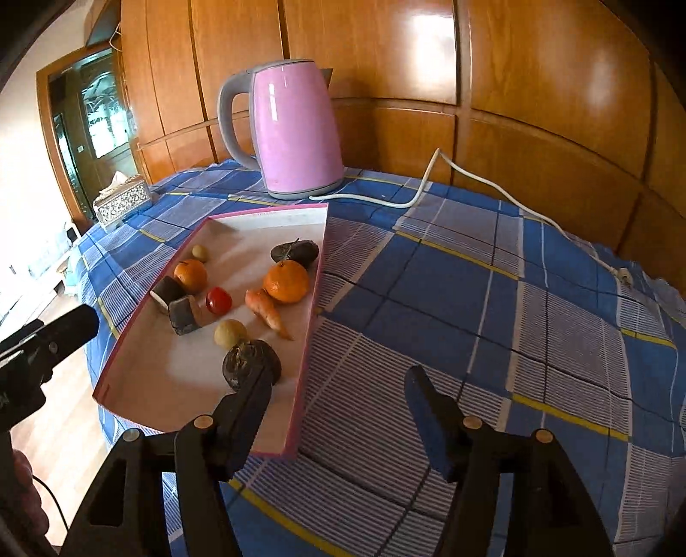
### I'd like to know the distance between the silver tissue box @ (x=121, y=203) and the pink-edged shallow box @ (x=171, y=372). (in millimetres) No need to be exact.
about 608 millimeters

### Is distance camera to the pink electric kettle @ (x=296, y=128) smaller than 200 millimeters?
no

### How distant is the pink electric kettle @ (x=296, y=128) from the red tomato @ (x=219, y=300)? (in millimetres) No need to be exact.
about 289 millimeters

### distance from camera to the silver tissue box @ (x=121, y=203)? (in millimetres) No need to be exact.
about 492 millimeters

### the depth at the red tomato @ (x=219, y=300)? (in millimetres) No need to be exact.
about 229 millimeters

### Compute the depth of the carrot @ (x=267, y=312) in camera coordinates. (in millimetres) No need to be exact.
about 218 millimeters

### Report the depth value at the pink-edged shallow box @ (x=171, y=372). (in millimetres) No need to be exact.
about 194 millimeters

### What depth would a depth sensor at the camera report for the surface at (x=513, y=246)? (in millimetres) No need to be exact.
about 300 millimeters

